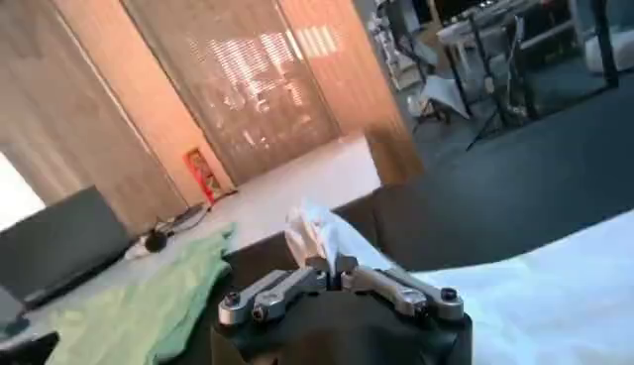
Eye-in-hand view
Check: point (284,129) nearer than 60 centimetres to camera? Write 1 for yes and 0 for no.
0
how far between point (284,129) and point (565,54)
Measure in cm. Round it. Say it as you would aloud.
Three hundred sixty-one centimetres.
Work out how far point (580,18) is from the camera's viewpoint. Measure in cm. Round it. Say it as you would aloud.
Three hundred eighteen centimetres.
